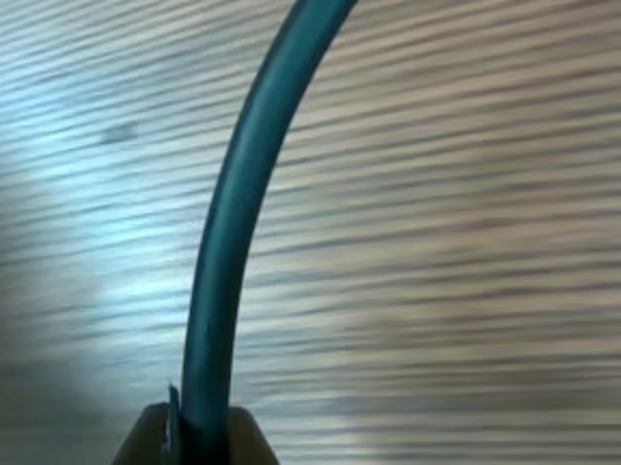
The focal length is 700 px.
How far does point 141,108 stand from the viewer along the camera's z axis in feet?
0.45

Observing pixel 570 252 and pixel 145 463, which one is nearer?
pixel 145 463

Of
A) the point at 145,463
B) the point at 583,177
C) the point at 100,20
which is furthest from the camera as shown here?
the point at 100,20

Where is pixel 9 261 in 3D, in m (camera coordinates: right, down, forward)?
(-0.066, 0.007, 0.147)

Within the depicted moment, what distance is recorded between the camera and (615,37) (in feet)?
0.38

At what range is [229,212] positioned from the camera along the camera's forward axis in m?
0.08

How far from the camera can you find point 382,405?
12.7cm

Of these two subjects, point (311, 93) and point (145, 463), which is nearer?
point (145, 463)

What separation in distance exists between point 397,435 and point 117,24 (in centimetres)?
9.6

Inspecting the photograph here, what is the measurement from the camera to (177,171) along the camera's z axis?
5.35 inches

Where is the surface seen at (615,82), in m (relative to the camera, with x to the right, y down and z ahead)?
(0.047, -0.024, 0.117)

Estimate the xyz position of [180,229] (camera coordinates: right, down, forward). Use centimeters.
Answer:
(-2.6, -0.1, 13.6)

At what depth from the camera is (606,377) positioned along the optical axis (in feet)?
0.39

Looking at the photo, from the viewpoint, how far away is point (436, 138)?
124 mm

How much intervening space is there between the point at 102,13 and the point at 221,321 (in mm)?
88

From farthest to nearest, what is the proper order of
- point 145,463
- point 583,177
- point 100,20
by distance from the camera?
point 100,20, point 583,177, point 145,463

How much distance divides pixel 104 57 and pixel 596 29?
9.1cm

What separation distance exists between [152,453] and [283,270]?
5.9 centimetres

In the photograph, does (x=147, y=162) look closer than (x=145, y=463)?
No

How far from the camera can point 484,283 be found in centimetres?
12.3

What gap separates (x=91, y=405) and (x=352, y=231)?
2.57 inches

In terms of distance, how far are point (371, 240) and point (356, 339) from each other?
0.02 meters

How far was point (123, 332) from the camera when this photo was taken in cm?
14.0
